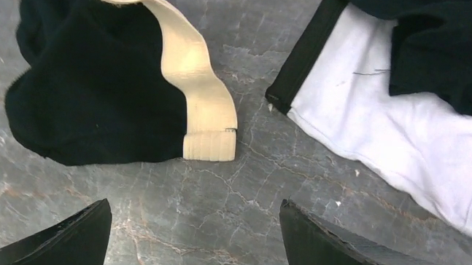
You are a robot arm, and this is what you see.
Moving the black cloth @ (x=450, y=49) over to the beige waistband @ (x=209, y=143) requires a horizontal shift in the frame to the left.
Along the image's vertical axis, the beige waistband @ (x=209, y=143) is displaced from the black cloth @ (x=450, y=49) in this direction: down.
